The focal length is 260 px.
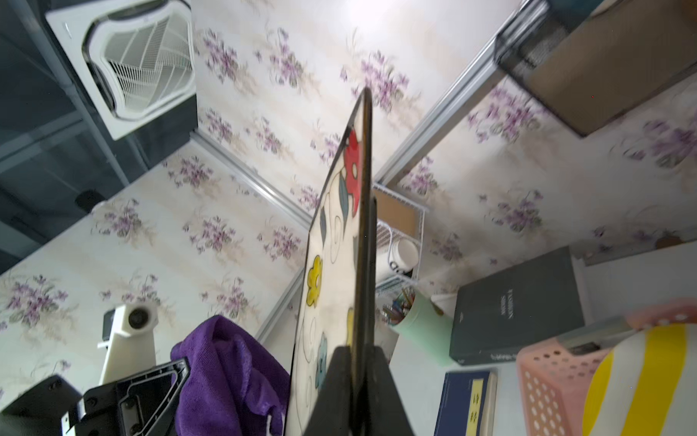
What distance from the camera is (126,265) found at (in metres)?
0.687

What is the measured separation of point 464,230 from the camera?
0.630 metres

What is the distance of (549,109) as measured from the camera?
30.2 cm

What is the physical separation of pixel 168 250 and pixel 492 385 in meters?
0.844

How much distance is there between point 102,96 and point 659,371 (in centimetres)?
259.9

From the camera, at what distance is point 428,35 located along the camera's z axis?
407mm

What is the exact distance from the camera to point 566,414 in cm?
36.0

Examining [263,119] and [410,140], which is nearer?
[410,140]

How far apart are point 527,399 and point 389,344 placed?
1.960 feet

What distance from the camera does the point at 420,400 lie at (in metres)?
0.627

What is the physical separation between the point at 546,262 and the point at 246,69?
30.19 inches

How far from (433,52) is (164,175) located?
814 mm

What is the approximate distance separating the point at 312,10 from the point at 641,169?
23.19 inches

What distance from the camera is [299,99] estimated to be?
610 millimetres

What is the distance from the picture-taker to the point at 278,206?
0.910 metres

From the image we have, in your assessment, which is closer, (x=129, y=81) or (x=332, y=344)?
(x=332, y=344)

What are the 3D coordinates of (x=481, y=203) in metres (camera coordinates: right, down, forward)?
(0.291, -0.030, 0.559)

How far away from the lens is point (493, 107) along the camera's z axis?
16.96 inches

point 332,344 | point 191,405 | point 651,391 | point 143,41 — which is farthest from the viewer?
point 143,41

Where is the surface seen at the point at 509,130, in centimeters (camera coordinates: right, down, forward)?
(28.1, -14.2, 44.0)

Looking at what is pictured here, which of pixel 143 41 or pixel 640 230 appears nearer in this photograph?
pixel 640 230

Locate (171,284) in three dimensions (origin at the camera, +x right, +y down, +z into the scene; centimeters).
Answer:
(-48.3, 16.9, 71.5)

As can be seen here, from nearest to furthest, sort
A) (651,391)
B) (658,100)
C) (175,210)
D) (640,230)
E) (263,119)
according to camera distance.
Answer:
(651,391), (658,100), (640,230), (263,119), (175,210)
